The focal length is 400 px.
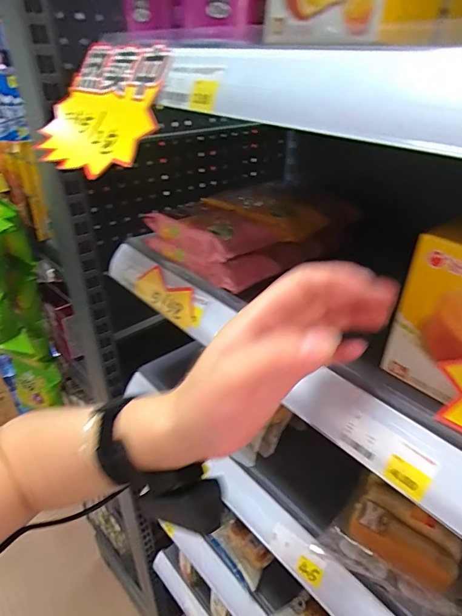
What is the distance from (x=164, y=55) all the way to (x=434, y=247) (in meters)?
0.241

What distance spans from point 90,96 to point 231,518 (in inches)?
22.64

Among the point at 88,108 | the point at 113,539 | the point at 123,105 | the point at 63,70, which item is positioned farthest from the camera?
the point at 113,539

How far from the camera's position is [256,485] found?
17.30 inches

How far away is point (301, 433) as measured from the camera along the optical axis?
48.8 centimetres

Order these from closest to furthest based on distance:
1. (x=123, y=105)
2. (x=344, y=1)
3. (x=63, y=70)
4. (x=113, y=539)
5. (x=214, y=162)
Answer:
(x=344, y=1)
(x=123, y=105)
(x=63, y=70)
(x=214, y=162)
(x=113, y=539)

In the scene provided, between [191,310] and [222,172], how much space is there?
15.95 inches

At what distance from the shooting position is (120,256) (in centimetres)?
47.9

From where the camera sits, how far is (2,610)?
45.69 inches

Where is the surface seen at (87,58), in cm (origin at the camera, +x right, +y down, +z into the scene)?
(-13.2, -22.9, 36.4)

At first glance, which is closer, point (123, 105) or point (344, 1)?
point (344, 1)

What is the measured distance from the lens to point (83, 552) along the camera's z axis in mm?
1266

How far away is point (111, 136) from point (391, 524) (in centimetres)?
41.3

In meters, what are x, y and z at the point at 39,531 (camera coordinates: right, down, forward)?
(-0.607, 0.709, 1.259)

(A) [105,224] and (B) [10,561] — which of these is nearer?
(A) [105,224]

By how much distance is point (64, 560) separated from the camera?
1.247 metres

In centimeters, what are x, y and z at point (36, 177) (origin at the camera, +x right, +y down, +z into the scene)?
(-28.7, -19.1, 58.4)

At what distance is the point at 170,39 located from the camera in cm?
30.5

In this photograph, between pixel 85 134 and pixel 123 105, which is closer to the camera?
pixel 123 105

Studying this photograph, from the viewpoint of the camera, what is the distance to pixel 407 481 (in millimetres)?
250

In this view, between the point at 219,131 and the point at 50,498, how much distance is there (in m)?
0.581

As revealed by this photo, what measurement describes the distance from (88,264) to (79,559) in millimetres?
1163

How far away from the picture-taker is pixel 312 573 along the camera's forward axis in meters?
0.378
